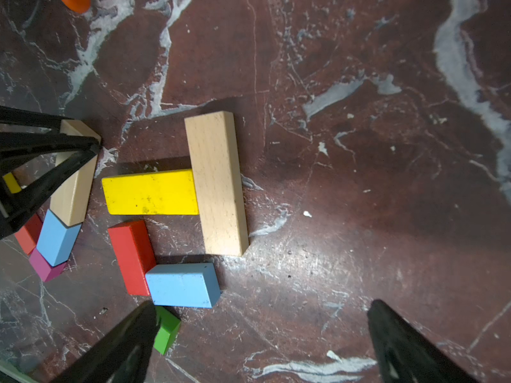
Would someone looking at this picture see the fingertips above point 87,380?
yes
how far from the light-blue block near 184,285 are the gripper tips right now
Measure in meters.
approx. 0.100 m
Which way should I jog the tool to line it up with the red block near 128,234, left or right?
left
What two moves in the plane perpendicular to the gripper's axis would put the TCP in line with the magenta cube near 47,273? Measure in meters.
left by 0.237 m; down by 0.097 m
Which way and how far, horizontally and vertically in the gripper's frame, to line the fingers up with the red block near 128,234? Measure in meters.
left by 0.112 m; down by 0.025 m
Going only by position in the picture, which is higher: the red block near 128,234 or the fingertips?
the red block near 128,234
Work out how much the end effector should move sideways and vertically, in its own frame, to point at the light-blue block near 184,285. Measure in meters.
left by 0.062 m; down by 0.053 m
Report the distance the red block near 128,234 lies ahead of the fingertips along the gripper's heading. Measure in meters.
approx. 0.081 m
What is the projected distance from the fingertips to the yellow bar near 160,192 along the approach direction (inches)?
approx. 3.1 in
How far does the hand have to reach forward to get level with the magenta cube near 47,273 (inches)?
approx. 4.3 in
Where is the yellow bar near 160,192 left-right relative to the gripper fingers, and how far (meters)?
left by 0.076 m
